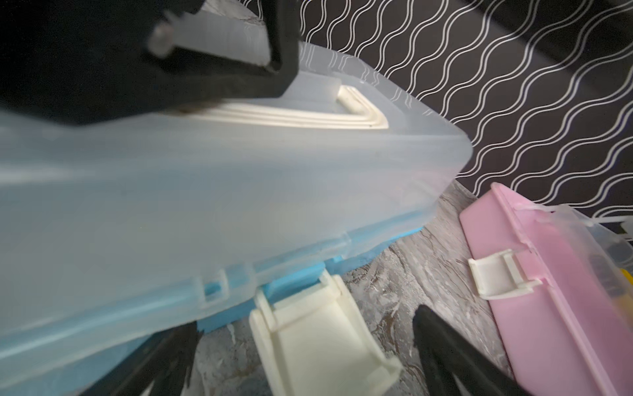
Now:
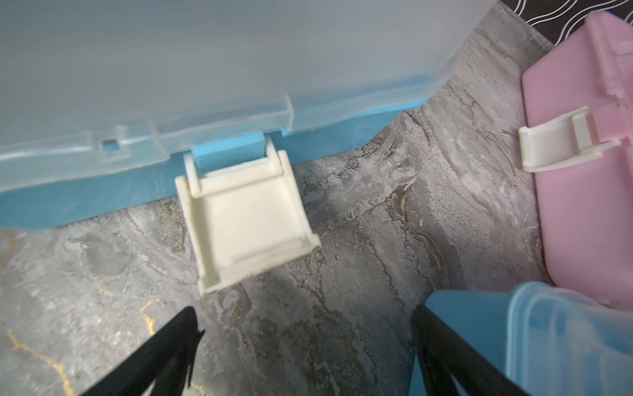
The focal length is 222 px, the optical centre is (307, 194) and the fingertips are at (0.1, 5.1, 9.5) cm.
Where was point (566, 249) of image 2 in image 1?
[534, 379]
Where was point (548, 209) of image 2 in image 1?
[508, 336]
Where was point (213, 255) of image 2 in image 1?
out of view
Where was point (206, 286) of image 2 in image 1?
out of view
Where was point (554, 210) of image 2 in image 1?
[513, 337]
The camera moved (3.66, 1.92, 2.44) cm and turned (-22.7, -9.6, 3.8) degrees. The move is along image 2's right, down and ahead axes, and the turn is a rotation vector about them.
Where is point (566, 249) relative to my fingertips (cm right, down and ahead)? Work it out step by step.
Same point in image 1: (534, 379)
Lens distortion: small, but non-square pixels can throw off triangulation
Depth ~ 19.4 cm
Right of the camera ~ 22.7 cm
Down from the camera ~ 4.6 cm
From the fingertips = (right, down, depth) - fingertips = (22.7, 4.6, 19.4) - (0.1, 5.1, 9.5) = (22.6, -0.5, 9.9) cm
Between the fingers? no
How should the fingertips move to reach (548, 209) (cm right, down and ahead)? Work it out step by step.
Same point in image 1: (508, 336)
Lens distortion: small, but non-square pixels can throw off triangulation
Depth ~ 21.5 cm
Right of the camera ~ 23.5 cm
Down from the camera ~ 1.4 cm
From the fingertips = (right, down, depth) - fingertips = (23.5, 1.4, 21.5) - (0.1, 5.1, 9.5) = (23.4, -3.7, 12.0) cm
Between the fingers? no
